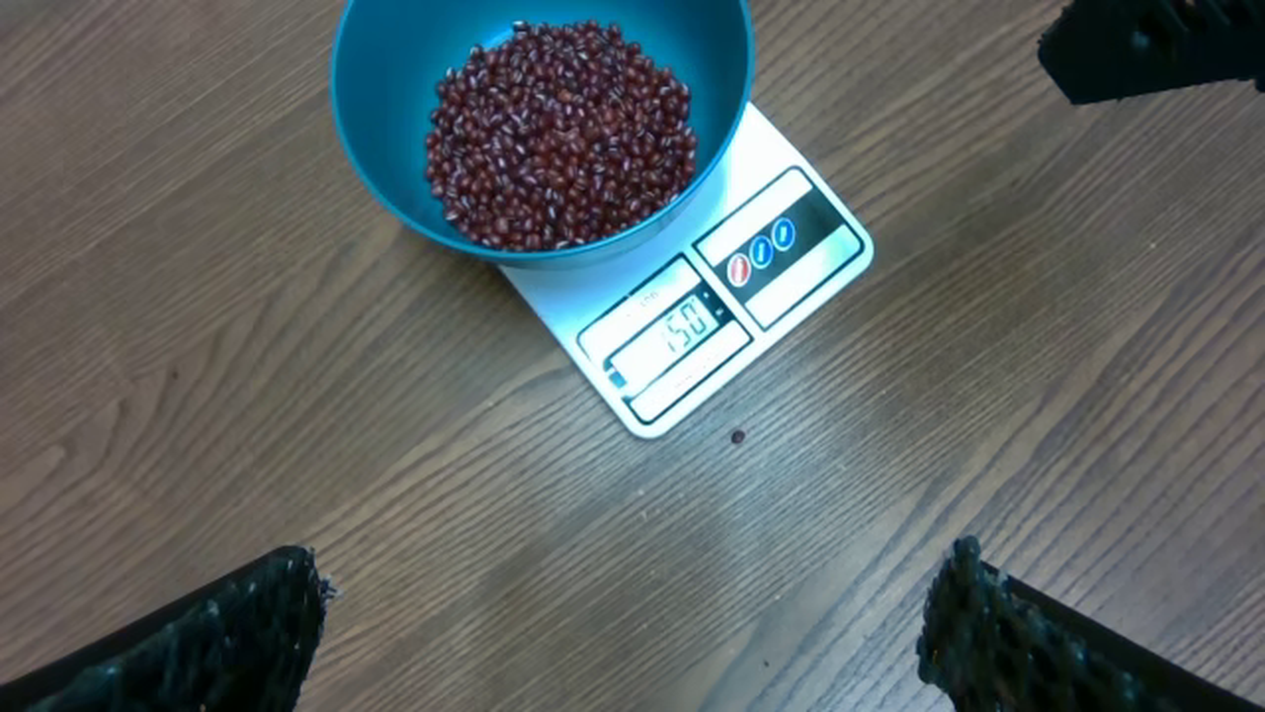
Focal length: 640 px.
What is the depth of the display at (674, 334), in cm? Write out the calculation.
Physical size ≈ 5.3 cm
Endpoints: (620, 378), (707, 309)
Size in the image = √((707 − 620)² + (378 − 309)²) = 111 px
Distance = focal length × physical size ÷ size in the image = 640 × 5.3 ÷ 111 = 30.6 cm
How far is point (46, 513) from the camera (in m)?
0.33
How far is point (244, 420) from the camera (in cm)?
33.0
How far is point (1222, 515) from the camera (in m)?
0.29
